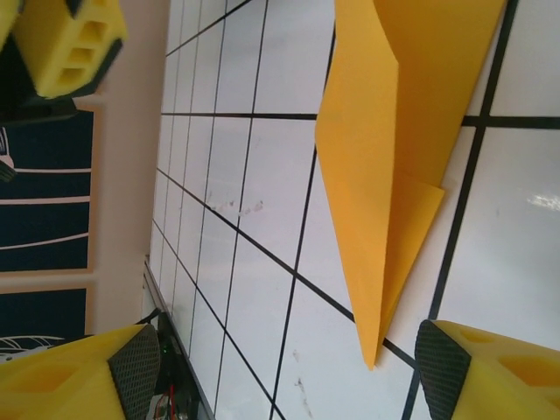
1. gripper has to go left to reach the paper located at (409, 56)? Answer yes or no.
no
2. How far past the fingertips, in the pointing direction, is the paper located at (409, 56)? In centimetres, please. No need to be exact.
9
